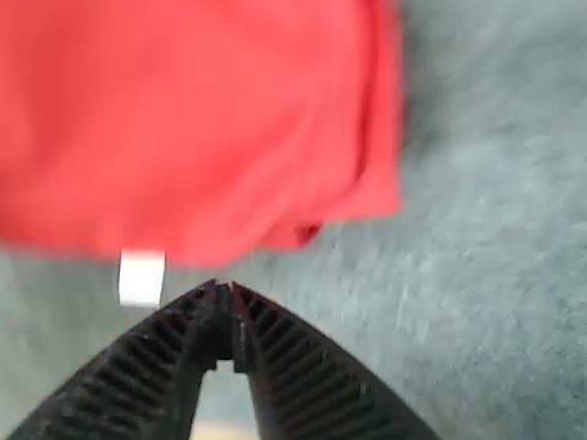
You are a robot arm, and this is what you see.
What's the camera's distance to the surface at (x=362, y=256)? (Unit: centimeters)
~24.4 cm.

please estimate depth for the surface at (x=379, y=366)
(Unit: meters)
~0.262 m.

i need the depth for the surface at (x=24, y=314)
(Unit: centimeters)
~25.3 cm.

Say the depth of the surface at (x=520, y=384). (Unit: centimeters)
~26.4 cm.

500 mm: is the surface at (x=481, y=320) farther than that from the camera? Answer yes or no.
No.

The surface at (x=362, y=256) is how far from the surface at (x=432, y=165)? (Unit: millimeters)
~48 mm.

